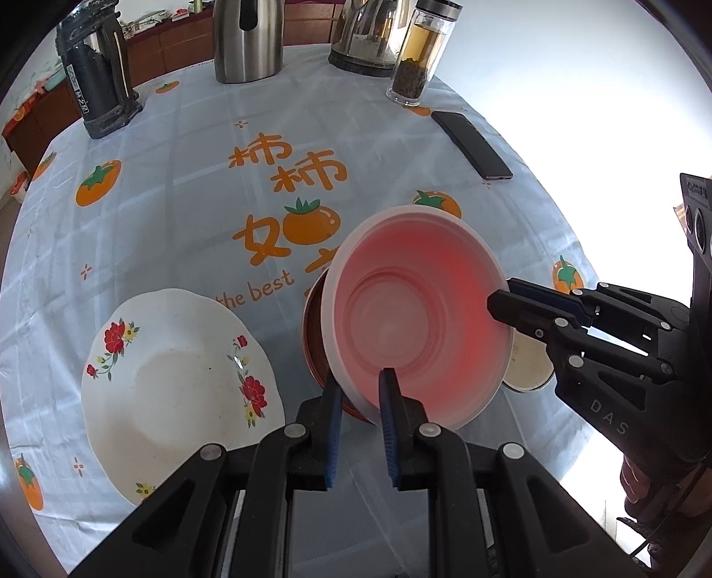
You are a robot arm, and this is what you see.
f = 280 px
From this vantage point, how far off is the dark metal bowl near (312, 338)? (in millimeters)
168 millimetres
I need the actual distance from the dark metal bowl near (312, 338) to the table near (184, 185), not the on-screen one. (in millimeters)
248 millimetres
Compare the table near (184, 185) with the pink bowl near (416, 318): which one is closer to the camera?
the pink bowl
What is the distance between the camera and the white flowered plate near (175, 392)? (in millimeters)
171 millimetres
i need the depth for the spot at (371, 168)
(in millimeters)
311 millimetres
Given the spot at (134, 406) and the spot at (298, 217), return the one farther from the camera.
the spot at (298, 217)
